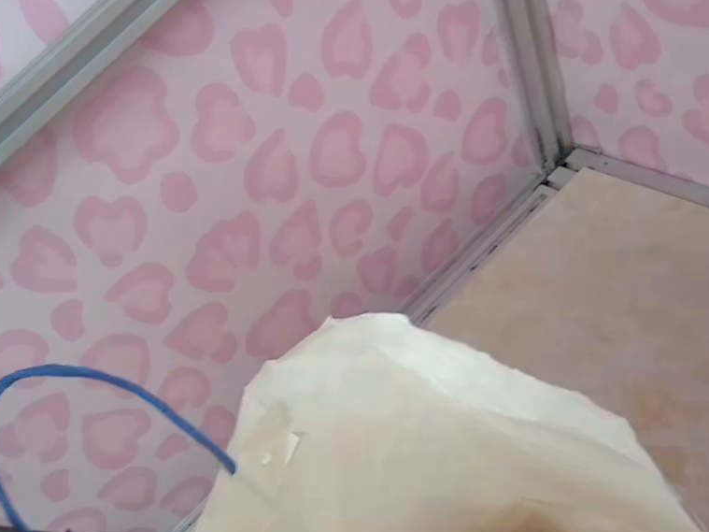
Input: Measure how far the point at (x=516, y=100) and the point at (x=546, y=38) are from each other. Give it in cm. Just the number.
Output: 7.1
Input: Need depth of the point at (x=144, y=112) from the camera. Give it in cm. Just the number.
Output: 53.7
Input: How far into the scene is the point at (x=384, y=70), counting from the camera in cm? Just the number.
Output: 65.5
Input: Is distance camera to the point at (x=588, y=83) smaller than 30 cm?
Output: No.
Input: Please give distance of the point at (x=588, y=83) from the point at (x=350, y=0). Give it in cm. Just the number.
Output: 27.5
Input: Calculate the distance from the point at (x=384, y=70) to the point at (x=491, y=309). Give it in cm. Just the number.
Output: 24.7
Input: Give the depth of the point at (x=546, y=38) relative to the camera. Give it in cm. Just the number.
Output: 71.3
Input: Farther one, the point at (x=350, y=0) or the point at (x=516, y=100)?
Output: point at (x=516, y=100)
